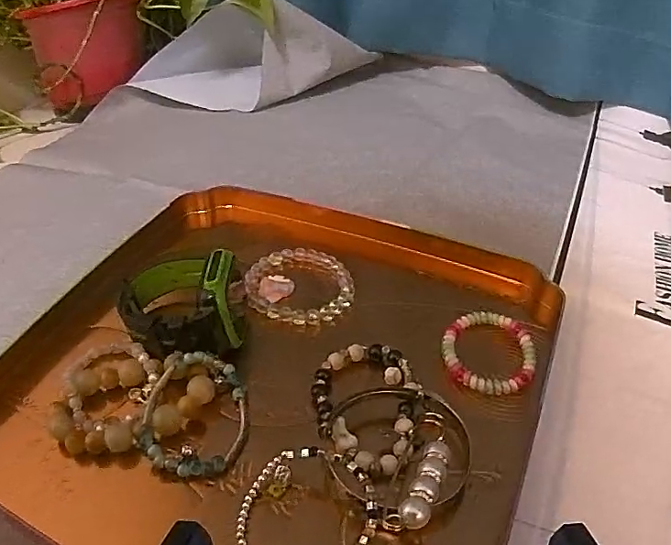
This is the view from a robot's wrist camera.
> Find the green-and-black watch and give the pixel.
(x=183, y=308)
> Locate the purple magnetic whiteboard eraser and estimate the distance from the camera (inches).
I don't see the purple magnetic whiteboard eraser anywhere in the frame.
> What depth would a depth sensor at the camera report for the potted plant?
From where the picture was taken, the potted plant is about 20.4 inches away.
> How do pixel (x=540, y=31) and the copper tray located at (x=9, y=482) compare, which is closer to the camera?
For pixel (x=540, y=31) versus the copper tray located at (x=9, y=482), closer to the camera is the copper tray located at (x=9, y=482).
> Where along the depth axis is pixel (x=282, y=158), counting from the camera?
From the viewpoint of this photo, pixel (x=282, y=158) is 18.4 inches away.
